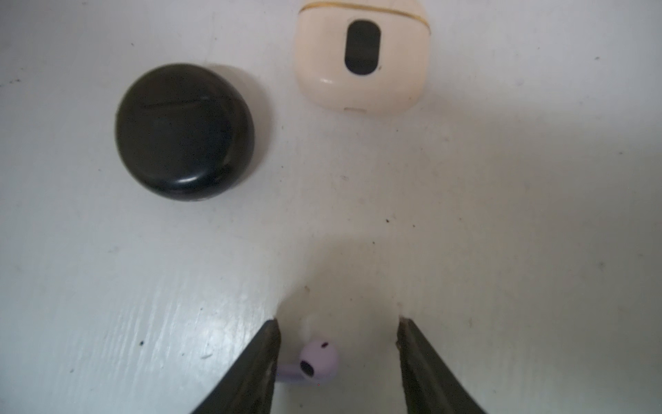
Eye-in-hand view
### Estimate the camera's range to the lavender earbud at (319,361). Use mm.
Looks like 98 mm.

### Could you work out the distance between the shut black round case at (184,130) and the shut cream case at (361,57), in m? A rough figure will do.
I'd say 0.07 m.

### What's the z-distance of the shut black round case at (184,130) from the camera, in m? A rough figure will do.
It's about 0.08 m away.

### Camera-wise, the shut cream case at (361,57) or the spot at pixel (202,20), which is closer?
The shut cream case at (361,57) sits closer.

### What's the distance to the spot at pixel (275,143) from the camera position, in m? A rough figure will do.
It's about 0.10 m away.

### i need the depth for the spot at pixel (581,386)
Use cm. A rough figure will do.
Roughly 10 cm.

